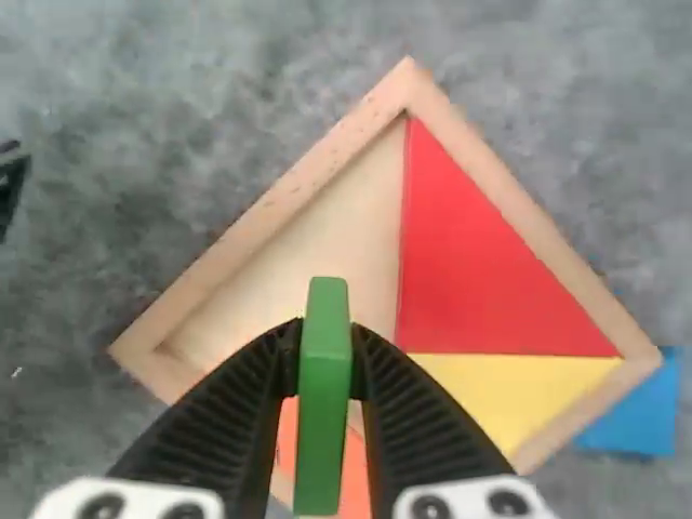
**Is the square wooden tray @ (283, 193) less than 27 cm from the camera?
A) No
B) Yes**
B

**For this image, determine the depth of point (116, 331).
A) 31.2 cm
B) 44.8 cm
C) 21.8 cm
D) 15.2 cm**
D

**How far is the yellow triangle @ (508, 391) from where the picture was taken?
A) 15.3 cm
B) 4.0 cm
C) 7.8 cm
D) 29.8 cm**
A

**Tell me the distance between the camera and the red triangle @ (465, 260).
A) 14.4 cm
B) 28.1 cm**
A

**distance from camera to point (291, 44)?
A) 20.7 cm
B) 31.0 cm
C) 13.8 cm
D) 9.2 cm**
C

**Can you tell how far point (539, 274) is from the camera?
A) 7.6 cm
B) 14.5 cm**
B

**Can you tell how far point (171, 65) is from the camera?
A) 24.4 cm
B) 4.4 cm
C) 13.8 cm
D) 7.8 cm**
C

